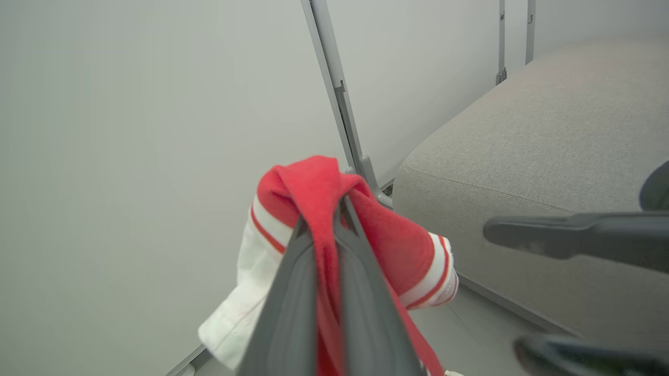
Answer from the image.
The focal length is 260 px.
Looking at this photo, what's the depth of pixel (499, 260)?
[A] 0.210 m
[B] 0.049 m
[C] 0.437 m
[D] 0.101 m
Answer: [C]
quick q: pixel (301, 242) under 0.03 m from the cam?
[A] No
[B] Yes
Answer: [A]
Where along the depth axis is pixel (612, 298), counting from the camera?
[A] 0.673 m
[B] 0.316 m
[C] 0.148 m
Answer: [B]
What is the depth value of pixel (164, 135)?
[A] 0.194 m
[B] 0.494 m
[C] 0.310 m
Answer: [B]
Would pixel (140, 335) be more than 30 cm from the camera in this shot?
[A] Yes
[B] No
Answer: [A]
